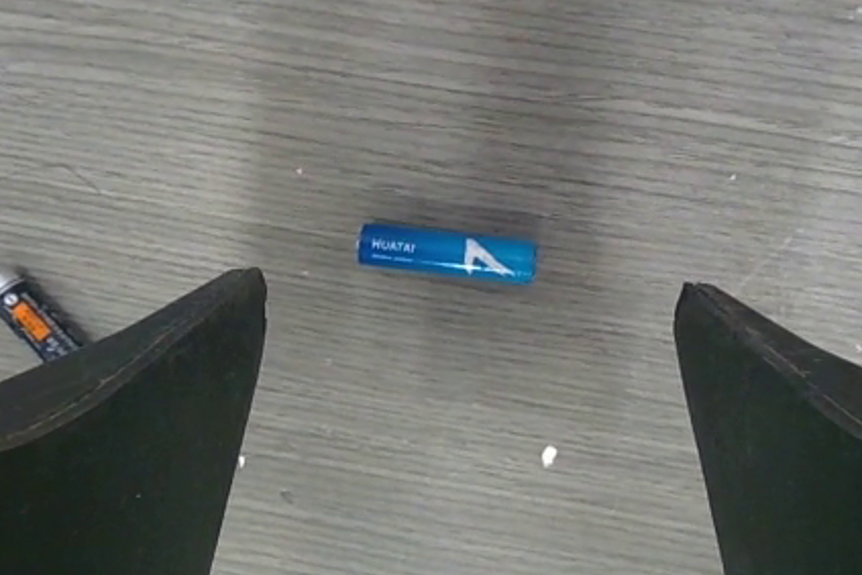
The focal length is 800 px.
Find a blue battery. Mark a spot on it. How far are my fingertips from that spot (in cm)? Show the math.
Where the fingertips would meet: at (467, 299), depth ≈ 14.9 cm
Blue battery: at (449, 253), depth ≈ 18.9 cm
Forward = object depth - fingertip depth = 18.9 - 14.9 = 4.0 cm
Right of the fingertips ≈ -0.5 cm
Down from the fingertips ≈ -0.6 cm
Straight-line distance = √(forward² + right² + down²) = √(4.0² + (-0.5)² + (-0.6)²) = 4.1 cm
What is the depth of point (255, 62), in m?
0.196
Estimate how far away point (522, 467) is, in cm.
20.4
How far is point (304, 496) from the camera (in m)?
0.208
